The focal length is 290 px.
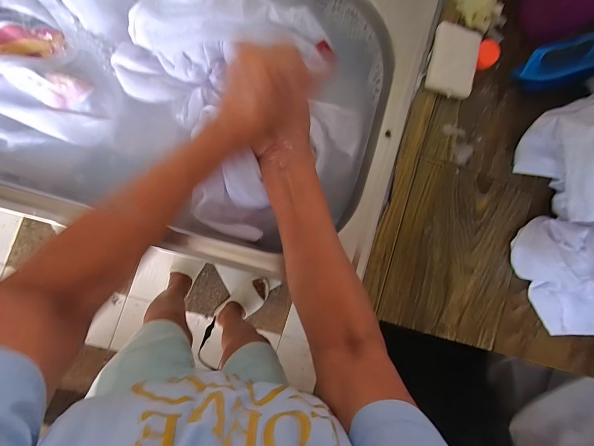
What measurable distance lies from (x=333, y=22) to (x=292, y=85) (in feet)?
0.675

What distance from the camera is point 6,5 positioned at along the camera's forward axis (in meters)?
0.320

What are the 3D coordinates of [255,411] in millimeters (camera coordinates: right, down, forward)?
(-30, 139, 217)

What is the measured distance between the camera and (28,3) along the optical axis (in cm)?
32.3

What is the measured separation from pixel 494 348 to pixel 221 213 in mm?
406

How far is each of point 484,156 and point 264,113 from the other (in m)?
0.306

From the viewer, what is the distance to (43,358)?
21.4 centimetres

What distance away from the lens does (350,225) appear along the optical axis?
0.367m

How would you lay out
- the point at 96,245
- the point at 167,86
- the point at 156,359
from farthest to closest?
the point at 156,359
the point at 167,86
the point at 96,245

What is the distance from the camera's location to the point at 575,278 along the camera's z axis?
355 millimetres

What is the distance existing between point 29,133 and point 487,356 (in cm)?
115.9

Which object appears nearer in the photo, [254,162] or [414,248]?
[254,162]

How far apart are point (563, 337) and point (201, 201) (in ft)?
1.742

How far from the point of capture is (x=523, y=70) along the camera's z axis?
1.210 ft

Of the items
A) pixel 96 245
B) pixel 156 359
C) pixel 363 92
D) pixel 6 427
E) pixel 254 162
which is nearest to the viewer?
pixel 6 427

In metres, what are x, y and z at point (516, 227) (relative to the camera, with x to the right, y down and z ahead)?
(0.296, 0.006, 0.399)

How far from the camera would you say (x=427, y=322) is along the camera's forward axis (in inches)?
15.12

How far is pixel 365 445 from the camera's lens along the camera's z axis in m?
0.203

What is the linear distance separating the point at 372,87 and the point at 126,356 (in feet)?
1.837

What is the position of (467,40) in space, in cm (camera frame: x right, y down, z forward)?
(21.1, -22.5, 36.4)

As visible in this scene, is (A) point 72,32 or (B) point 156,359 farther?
(B) point 156,359

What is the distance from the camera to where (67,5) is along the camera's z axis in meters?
0.324

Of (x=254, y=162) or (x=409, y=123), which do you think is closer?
(x=254, y=162)
